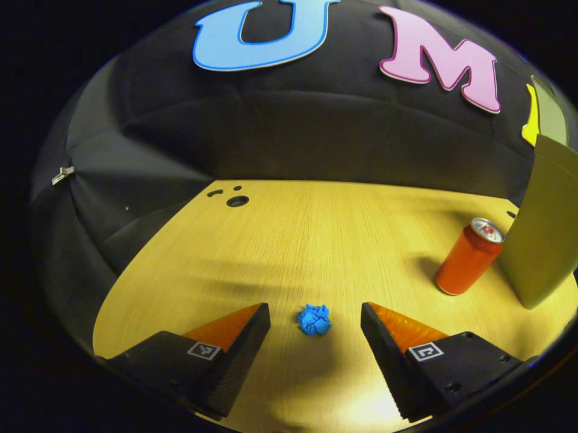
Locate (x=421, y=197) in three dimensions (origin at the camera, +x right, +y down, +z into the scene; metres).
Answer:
(0.342, -0.060, 0.414)

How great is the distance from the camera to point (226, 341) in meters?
0.085

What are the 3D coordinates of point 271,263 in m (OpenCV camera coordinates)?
(-0.025, 0.074, 0.261)

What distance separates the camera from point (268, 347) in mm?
155

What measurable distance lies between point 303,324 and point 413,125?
0.455 metres

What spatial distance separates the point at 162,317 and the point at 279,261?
7.47 inches

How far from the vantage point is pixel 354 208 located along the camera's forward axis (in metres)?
0.379

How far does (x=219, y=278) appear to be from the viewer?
23.9cm

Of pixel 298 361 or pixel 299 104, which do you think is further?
pixel 299 104

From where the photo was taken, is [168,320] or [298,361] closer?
[298,361]

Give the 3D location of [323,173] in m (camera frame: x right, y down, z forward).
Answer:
(0.081, -0.120, 0.453)

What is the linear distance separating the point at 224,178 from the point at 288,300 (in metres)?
0.418

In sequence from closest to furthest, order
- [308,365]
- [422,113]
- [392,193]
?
[308,365], [422,113], [392,193]

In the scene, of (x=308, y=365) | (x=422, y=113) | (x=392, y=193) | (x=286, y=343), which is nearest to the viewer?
(x=308, y=365)

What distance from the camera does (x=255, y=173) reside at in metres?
0.478

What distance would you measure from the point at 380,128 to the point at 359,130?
0.157 ft

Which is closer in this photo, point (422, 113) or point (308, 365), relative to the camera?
point (308, 365)

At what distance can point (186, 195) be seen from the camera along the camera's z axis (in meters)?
0.507

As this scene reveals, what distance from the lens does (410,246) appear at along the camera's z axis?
26.8 cm

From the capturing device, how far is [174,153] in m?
0.429

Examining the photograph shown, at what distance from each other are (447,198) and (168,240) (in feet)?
2.261

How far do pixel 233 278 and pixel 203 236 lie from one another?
124 millimetres

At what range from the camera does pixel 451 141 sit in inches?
11.85
